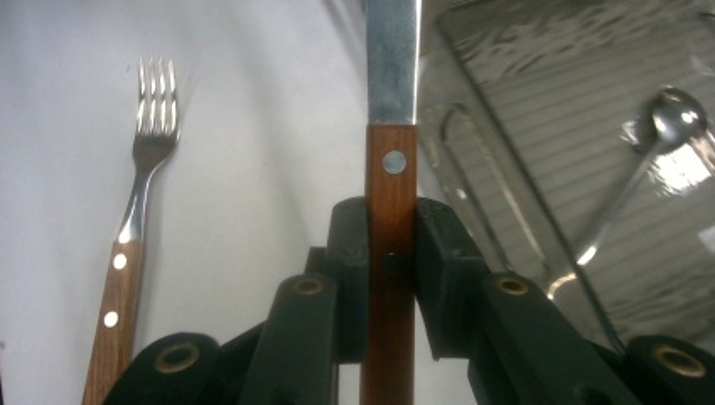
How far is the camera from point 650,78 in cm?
24.9

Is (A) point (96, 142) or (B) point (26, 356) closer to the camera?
(B) point (26, 356)

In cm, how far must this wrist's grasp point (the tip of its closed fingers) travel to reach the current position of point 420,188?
10.5

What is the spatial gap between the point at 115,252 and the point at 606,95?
311mm

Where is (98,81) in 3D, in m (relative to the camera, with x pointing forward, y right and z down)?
(0.220, -0.156, -0.073)

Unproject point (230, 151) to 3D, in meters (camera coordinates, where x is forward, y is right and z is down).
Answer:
(0.213, -0.074, -0.030)

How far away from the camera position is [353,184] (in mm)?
212

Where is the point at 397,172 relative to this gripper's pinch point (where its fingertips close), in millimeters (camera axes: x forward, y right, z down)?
(-25, 1, -14)

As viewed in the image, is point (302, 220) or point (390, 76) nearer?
point (390, 76)

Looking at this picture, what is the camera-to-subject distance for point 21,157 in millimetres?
202

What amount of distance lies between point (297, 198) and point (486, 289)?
0.152 m

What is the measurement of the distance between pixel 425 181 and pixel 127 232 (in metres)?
0.166

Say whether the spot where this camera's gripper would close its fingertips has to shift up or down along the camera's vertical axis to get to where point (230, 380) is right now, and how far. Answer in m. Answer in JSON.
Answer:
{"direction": "down", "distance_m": 0.021}

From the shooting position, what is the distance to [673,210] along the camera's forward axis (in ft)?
0.719

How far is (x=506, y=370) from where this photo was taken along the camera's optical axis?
0.180 feet

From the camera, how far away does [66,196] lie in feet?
0.647

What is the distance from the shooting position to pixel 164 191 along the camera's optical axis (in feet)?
0.664

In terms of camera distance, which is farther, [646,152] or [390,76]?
[646,152]

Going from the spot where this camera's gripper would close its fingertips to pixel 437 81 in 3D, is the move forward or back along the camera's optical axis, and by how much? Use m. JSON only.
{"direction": "forward", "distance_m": 0.060}

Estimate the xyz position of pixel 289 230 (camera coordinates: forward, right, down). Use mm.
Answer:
(201, -37, 15)

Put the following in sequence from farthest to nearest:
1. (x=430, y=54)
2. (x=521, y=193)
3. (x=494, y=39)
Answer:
(x=521, y=193)
(x=494, y=39)
(x=430, y=54)

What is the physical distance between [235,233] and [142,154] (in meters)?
0.071

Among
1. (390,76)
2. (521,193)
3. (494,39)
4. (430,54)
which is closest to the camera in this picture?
(390,76)

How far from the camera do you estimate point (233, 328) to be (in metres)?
0.184

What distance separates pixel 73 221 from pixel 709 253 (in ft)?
1.166

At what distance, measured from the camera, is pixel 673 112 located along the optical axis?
0.241 metres

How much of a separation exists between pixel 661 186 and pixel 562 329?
9.05 inches
